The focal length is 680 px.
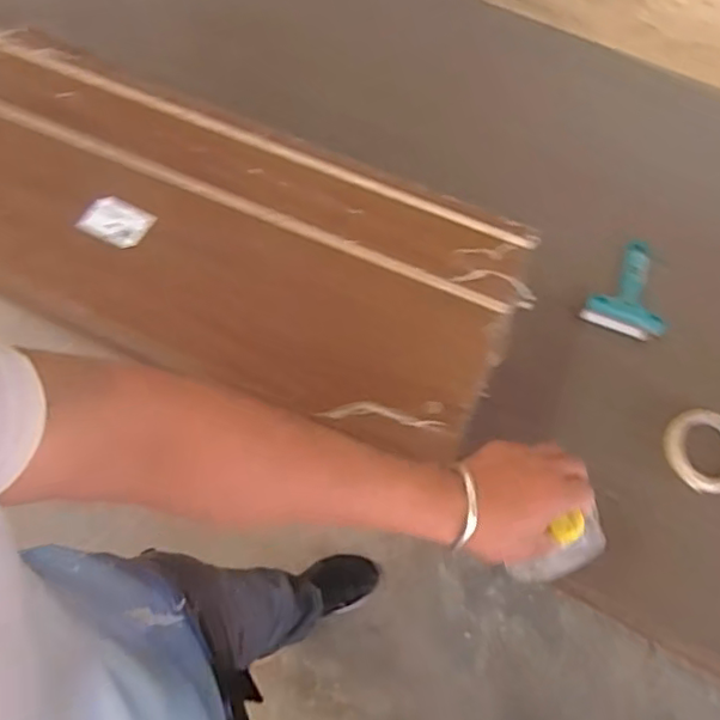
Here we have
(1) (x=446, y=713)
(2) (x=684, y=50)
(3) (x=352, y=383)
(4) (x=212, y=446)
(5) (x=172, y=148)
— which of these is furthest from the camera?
(2) (x=684, y=50)

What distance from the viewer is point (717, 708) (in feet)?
4.39

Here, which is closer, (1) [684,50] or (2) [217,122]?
(2) [217,122]

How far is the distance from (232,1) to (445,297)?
81.4cm

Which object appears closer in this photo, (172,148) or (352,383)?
(352,383)

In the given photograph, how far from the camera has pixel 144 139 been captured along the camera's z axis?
29.03 inches

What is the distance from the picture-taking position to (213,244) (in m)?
0.69

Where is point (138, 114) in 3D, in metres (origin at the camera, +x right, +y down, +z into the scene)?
(-0.251, -0.282, 0.746)

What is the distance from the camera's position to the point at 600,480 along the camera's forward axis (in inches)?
33.98

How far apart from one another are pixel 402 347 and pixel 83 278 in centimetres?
31.8

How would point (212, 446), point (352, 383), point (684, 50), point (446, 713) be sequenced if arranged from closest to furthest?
point (212, 446) → point (352, 383) → point (446, 713) → point (684, 50)

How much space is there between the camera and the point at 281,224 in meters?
0.70

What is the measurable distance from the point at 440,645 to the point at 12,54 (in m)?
1.22

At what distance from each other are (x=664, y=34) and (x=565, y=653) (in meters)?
1.68

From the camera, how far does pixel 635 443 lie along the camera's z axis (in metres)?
0.86

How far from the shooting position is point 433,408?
63.1cm

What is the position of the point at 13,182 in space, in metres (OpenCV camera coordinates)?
(-0.361, -0.190, 0.702)

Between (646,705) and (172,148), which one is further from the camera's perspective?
(646,705)

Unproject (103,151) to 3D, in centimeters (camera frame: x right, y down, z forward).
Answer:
(-28.0, -23.2, 72.8)

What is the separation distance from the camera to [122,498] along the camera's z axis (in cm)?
44.2

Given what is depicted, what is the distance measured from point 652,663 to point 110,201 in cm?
129.1

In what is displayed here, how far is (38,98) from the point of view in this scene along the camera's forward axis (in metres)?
0.75

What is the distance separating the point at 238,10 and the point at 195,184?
0.62 m
